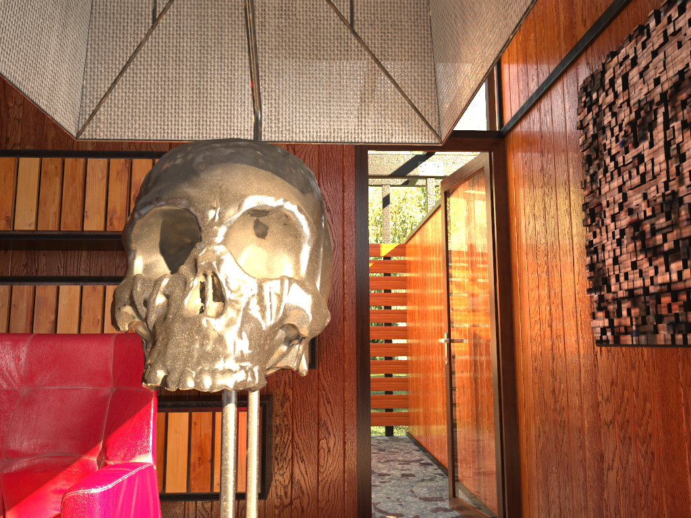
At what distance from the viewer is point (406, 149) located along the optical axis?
2.94 m

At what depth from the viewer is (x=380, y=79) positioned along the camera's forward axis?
0.52m

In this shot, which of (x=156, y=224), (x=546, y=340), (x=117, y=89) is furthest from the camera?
(x=546, y=340)

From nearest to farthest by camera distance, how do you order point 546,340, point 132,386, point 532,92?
point 132,386, point 546,340, point 532,92

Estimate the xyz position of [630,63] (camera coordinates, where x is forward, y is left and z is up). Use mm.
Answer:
(1657, -789, 541)

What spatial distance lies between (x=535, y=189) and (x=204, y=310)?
247 centimetres

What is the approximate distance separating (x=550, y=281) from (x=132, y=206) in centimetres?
175

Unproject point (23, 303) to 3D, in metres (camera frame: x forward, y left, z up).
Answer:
(2.44, 1.31, -0.18)

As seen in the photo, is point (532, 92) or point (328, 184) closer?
point (532, 92)

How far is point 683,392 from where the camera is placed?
153 cm

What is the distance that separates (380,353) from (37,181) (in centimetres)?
408

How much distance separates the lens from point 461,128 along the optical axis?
300cm

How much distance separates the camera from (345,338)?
110 inches

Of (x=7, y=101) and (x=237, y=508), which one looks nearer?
(x=237, y=508)

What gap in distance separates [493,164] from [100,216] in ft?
6.03

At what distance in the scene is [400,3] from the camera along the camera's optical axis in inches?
20.8

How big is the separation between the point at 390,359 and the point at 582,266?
4094 millimetres

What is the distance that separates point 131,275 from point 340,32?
32 centimetres

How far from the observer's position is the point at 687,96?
4.65ft

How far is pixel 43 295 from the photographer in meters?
2.45

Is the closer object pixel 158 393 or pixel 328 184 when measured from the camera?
pixel 158 393

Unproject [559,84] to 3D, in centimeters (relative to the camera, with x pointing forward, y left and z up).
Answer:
(231, -83, 67)

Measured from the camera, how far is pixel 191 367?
26 cm
